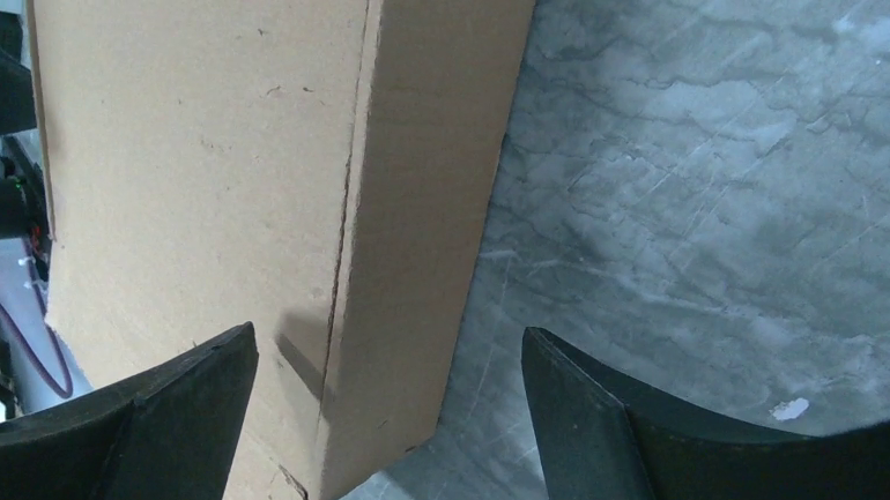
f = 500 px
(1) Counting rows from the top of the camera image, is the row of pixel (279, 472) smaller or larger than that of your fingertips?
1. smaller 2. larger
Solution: 2
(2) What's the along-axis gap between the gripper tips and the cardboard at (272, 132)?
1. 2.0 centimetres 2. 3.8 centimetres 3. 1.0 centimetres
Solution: 2
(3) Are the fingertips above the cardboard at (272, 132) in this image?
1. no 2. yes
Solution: 1
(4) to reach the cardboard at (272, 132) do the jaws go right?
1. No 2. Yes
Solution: 1
